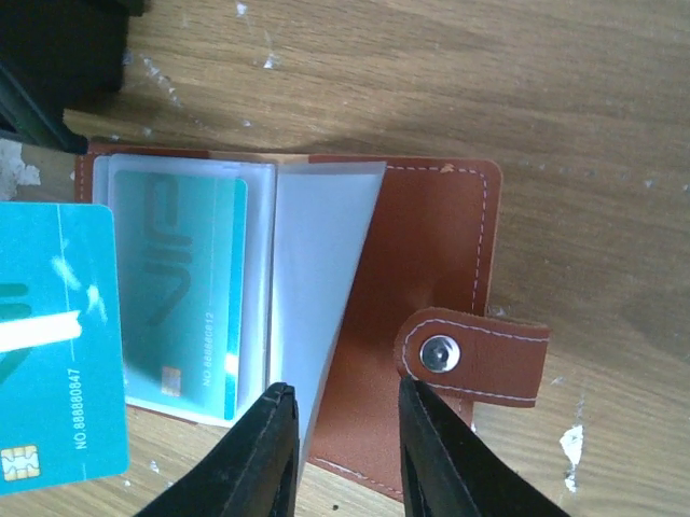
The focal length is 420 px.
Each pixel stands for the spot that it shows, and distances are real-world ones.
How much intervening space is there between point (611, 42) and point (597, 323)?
0.08 meters

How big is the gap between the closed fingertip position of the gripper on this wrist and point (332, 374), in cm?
5.1

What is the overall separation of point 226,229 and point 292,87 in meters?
0.05

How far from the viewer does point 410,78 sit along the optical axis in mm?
134

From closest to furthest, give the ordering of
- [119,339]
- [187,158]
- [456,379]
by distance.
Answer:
[456,379], [119,339], [187,158]

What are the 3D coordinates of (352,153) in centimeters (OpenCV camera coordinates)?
(0.2, -3.6, 14.1)

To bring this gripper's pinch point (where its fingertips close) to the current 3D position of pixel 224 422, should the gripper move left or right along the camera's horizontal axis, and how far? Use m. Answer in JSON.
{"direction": "left", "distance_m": 0.044}

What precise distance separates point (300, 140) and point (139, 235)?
0.07 meters

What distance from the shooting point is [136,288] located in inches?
6.06

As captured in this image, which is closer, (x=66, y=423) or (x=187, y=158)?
(x=66, y=423)

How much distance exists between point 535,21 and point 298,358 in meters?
0.13

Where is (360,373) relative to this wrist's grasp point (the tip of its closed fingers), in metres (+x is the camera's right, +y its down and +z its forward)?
(0.004, 0.005, 0.048)

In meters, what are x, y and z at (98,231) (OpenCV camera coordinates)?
(-0.071, -0.008, 0.119)

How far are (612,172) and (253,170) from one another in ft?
0.36

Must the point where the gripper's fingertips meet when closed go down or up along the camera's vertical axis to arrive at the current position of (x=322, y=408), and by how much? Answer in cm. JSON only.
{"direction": "down", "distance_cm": 1.9}

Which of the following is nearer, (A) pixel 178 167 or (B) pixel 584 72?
(B) pixel 584 72

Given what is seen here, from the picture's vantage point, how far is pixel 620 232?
12.4 centimetres

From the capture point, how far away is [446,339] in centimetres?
10.6

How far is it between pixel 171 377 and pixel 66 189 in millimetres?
90

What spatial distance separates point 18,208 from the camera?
110 millimetres

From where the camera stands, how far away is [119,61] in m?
0.15

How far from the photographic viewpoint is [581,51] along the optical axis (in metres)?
0.12

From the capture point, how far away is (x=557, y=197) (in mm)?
127

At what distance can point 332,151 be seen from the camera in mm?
142

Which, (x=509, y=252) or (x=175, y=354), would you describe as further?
(x=175, y=354)

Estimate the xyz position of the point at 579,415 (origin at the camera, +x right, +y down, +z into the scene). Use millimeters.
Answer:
(74, 49, 132)

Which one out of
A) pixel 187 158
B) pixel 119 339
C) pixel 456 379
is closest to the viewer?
pixel 456 379
